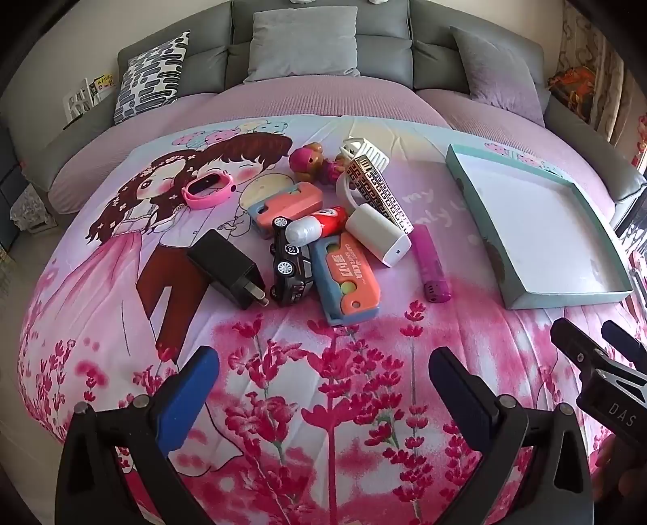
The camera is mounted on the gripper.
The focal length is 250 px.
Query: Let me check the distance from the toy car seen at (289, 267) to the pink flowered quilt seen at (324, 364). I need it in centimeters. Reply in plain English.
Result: Between the toy car seen at (289, 267) and the pink flowered quilt seen at (324, 364), the distance is 6.7 cm.
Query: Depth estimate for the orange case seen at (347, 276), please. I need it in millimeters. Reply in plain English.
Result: The orange case seen at (347, 276) is at a depth of 172 mm.
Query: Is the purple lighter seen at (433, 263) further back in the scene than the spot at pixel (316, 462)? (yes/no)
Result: Yes
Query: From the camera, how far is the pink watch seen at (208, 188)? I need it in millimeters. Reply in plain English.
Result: Measured from the camera, the pink watch seen at (208, 188) is 271 mm away.
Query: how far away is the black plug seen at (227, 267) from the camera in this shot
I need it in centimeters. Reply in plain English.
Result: In this image, the depth of the black plug seen at (227, 267) is roughly 15.9 cm.
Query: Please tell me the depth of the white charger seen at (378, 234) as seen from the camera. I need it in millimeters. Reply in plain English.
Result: Seen from the camera, the white charger seen at (378, 234) lies at a depth of 174 mm.
